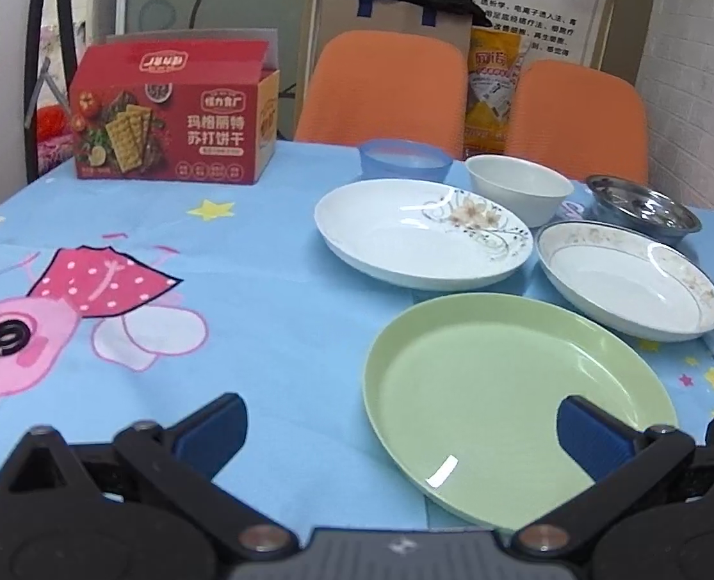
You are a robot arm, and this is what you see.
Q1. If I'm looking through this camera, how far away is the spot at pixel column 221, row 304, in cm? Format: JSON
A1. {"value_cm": 30.7}

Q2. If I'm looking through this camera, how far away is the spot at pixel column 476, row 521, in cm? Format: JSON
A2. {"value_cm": 17.7}

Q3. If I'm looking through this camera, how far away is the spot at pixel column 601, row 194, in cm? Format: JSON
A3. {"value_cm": 43.6}

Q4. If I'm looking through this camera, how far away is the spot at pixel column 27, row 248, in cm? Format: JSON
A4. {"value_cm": 34.5}

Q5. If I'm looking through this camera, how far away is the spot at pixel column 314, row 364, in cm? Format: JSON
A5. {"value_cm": 26.9}

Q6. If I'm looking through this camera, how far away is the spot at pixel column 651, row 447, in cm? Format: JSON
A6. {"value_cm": 7.8}

